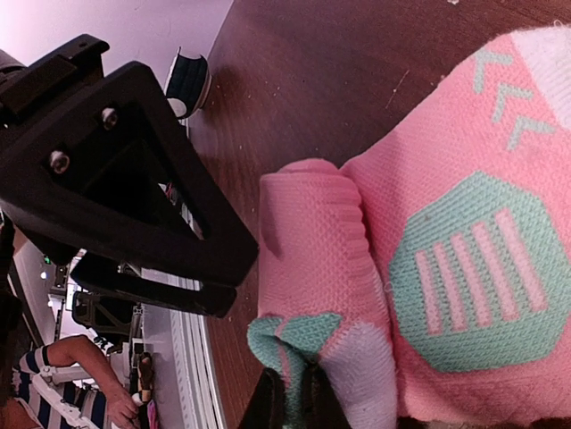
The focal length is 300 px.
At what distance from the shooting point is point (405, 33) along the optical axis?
10.4 centimetres

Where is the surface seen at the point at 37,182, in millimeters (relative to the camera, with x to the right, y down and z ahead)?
(-66, -8, 60)

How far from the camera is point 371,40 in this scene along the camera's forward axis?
0.397ft

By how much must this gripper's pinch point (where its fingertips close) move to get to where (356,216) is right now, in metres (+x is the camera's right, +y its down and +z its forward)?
(0.021, -0.053, 0.009)

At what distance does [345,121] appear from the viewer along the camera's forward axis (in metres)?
0.131

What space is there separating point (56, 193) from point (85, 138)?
0.78 inches

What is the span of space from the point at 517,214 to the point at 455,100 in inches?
1.62

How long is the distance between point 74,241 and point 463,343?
0.110m

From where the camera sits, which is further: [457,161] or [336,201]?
[336,201]

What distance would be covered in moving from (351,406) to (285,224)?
6.2 centimetres

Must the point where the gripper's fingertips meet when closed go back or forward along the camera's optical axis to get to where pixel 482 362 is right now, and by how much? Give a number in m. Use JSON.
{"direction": "back", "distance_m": 0.030}

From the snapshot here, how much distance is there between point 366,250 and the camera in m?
0.096

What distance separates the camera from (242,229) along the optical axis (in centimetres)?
9.0

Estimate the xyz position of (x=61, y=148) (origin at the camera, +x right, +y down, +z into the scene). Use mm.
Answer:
(-65, -18, 67)

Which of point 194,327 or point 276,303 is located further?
point 194,327

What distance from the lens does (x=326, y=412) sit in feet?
0.204

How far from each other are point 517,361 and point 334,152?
0.110 metres

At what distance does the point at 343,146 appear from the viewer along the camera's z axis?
5.11 inches

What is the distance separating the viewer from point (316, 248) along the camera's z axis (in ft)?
0.306

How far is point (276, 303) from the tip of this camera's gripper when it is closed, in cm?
2.6

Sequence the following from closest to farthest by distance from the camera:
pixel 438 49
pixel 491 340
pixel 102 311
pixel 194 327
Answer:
pixel 491 340, pixel 438 49, pixel 194 327, pixel 102 311

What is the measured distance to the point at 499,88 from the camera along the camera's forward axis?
0.069 metres

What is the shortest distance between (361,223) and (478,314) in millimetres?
49

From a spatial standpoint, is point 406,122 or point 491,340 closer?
point 491,340

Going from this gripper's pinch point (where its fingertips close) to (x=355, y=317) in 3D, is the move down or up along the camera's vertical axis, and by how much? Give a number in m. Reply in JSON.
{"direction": "up", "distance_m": 0.024}

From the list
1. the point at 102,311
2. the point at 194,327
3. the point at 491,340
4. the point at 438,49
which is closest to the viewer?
the point at 491,340

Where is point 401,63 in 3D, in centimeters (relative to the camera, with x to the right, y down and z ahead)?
(4.4, -5.9, 10.5)
